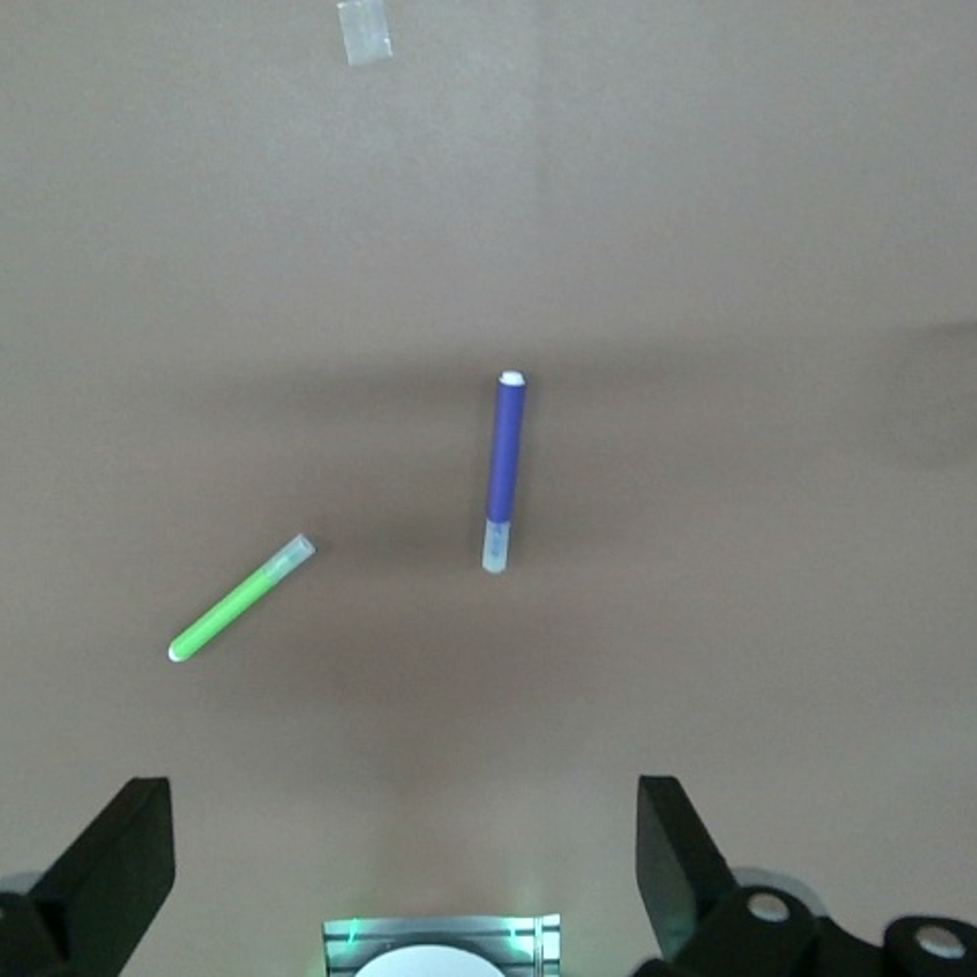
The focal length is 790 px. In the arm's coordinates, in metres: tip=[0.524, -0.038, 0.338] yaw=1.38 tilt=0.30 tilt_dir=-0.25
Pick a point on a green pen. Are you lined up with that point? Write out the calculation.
Green pen: at (298, 550)
Where the gripper would land: (447, 384)
Offset right in the image ≈ -0.100 m
Offset up in the image ≈ -0.108 m
Image right, in the arm's axes = (cos(yaw), sin(yaw)) = (cos(1.38), sin(1.38)) = (0.190, 0.982)
Image up, in the arm's axes = (-sin(yaw), cos(yaw)) = (-0.982, 0.190)
Move = offset right × image right + offset up × image up = -0.100 × (0.190, 0.982) + (-0.108) × (-0.982, 0.190) = (0.087, -0.119) m
Target = tip + move = (0.524, -0.038) + (0.087, -0.119) = (0.611, -0.157) m
Distance to move = √(0.087² + (-0.119)²) = 0.147 m
Lined up (within 0.02 m)? 0.147 ≥ 0.02, so no
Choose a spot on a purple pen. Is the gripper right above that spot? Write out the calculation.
Purple pen: at (511, 391)
Where the gripper would land: (447, 384)
Offset right in the image ≈ 0.039 m
Offset up in the image ≈ -0.003 m
Image right, in the arm's axes = (cos(yaw), sin(yaw)) = (cos(1.38), sin(1.38)) = (0.190, 0.982)
Image up, in the arm's axes = (-sin(yaw), cos(yaw)) = (-0.982, 0.190)
Move = offset right × image right + offset up × image up = 0.039 × (0.190, 0.982) + (-0.003) × (-0.982, 0.190) = (0.010, 0.038) m
Target = tip + move = (0.524, -0.038) + (0.010, 0.038) = (0.534, 0.000) m
Distance to move = √(0.010² + 0.038²) = 0.039 m
Lined up (within 0.02 m)? 0.039 ≥ 0.02, so no
